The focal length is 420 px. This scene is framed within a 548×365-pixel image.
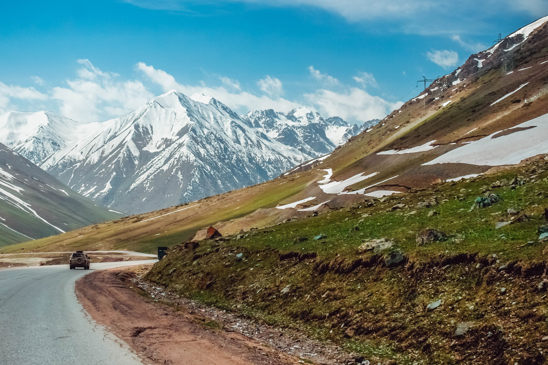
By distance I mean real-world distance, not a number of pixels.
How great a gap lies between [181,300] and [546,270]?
18268 millimetres

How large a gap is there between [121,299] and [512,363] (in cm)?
1811

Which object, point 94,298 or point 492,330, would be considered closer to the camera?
point 492,330

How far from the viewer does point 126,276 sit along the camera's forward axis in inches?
1498

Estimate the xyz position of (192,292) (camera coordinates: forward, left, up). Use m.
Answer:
(25.85, 5.01, -6.79)

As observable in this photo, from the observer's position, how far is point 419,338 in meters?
13.0

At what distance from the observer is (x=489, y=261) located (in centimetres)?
1457

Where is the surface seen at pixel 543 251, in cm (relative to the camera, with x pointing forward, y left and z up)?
(1362, -823, -214)

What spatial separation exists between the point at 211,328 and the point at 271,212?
162ft

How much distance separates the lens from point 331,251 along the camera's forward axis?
21.2m

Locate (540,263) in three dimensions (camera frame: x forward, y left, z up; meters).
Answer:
(13.05, -7.79, -2.39)

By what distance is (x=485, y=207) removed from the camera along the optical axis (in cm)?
2182

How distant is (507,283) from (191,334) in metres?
10.3

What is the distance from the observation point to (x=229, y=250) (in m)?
30.0

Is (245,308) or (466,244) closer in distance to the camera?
(466,244)

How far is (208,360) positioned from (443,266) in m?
9.02

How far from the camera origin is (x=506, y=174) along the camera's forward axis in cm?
3203

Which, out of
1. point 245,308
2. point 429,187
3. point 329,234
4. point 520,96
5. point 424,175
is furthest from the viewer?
point 520,96

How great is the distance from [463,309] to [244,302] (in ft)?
36.3

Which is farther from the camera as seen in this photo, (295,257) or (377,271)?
(295,257)

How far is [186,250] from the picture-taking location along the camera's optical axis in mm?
35629

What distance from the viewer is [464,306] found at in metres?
13.2

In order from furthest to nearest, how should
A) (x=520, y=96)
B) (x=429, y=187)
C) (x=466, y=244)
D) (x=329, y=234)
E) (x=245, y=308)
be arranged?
(x=520, y=96) → (x=429, y=187) → (x=329, y=234) → (x=245, y=308) → (x=466, y=244)
